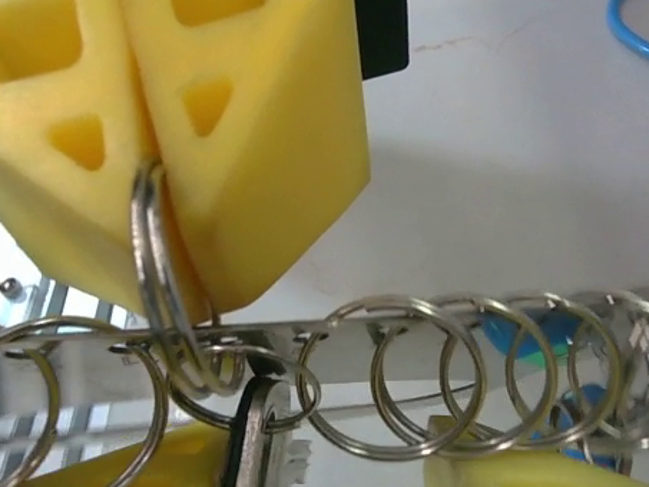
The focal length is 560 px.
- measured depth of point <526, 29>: 0.426m.
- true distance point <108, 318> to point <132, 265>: 0.282m.
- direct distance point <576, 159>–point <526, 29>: 0.142m.
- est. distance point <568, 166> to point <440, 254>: 0.102m.
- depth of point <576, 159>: 0.339m.
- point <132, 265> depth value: 0.051m.
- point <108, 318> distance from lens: 0.310m.
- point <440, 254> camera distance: 0.309m.
